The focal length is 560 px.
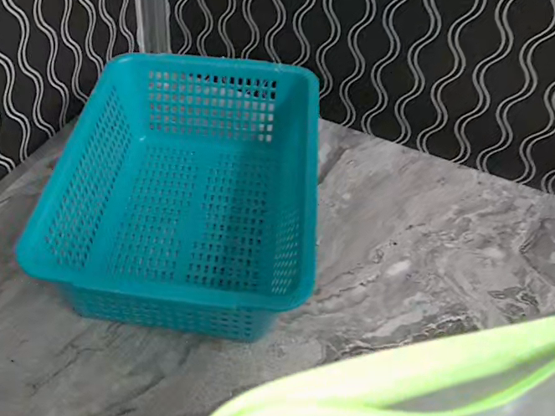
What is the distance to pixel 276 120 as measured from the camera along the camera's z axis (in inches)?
29.51

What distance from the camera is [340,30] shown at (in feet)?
2.621

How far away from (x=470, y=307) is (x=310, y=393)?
0.560m

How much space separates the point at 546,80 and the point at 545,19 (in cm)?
6.9

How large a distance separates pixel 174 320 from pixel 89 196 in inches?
7.08

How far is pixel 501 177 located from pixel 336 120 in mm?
237

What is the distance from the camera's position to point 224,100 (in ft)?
2.420

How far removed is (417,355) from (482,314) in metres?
0.529

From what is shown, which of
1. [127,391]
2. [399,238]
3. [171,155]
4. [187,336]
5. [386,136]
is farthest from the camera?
[386,136]

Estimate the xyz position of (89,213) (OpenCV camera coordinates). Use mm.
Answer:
(-215, 6, 609)

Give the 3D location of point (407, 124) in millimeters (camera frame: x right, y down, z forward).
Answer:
(175, -110, 830)

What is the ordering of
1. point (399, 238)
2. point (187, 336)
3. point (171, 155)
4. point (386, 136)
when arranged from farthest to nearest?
point (386, 136), point (171, 155), point (399, 238), point (187, 336)

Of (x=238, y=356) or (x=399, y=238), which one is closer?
(x=238, y=356)

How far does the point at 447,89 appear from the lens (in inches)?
30.75

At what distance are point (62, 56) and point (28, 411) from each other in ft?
1.533

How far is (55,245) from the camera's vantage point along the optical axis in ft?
1.742

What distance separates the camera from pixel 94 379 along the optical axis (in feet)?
1.675

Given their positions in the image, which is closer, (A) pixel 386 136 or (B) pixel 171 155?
(B) pixel 171 155

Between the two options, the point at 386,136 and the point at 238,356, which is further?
the point at 386,136

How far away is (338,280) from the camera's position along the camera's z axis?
636 mm

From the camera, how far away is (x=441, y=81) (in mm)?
776

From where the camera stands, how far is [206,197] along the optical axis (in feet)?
2.293

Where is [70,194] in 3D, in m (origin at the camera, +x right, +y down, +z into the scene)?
(-0.220, -0.013, 0.567)
